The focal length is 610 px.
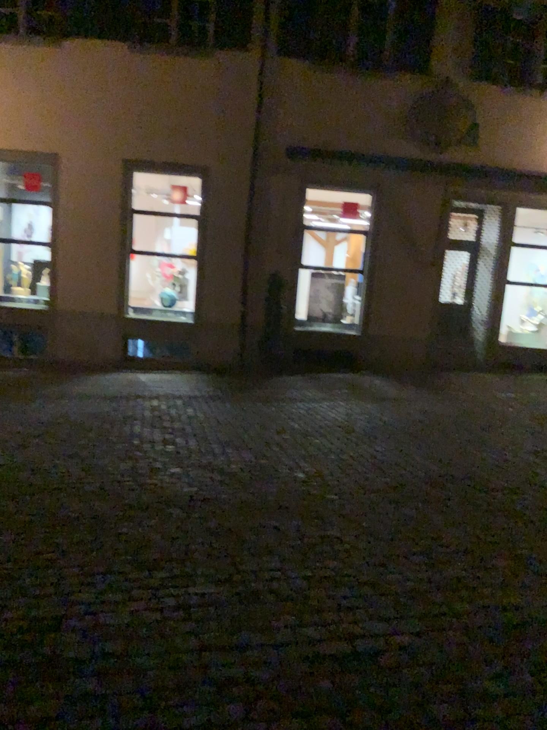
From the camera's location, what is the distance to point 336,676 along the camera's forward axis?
2.56 metres

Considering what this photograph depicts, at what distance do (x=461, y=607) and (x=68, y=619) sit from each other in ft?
6.44

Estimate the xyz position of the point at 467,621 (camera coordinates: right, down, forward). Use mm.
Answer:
(956, 1297, 2996)

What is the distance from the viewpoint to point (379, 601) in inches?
125

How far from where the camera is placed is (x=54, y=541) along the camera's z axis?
152 inches

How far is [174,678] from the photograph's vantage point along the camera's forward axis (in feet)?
8.17

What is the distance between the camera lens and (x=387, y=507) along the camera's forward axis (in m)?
4.67

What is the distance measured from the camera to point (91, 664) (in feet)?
8.46

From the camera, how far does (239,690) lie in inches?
96.1

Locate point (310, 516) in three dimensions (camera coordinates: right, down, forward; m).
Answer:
(0.28, 1.16, 4.47)

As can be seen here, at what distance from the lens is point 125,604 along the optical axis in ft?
10.1

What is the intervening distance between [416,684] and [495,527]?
6.77 ft

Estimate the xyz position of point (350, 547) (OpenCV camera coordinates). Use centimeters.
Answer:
(50, 121, 389)

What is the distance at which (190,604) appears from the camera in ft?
10.2
